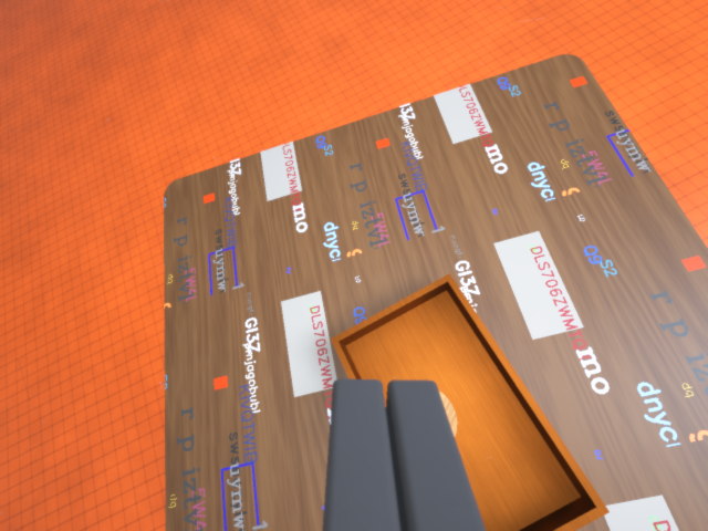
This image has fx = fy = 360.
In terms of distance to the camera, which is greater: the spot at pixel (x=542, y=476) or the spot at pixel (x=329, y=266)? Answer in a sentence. That's the spot at pixel (x=329, y=266).
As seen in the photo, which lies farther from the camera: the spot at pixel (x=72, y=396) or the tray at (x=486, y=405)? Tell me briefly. Probably the spot at pixel (x=72, y=396).
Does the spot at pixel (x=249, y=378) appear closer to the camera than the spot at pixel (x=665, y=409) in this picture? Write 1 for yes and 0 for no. 0
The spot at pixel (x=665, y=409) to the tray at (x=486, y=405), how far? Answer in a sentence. They're about 11.3 cm apart.
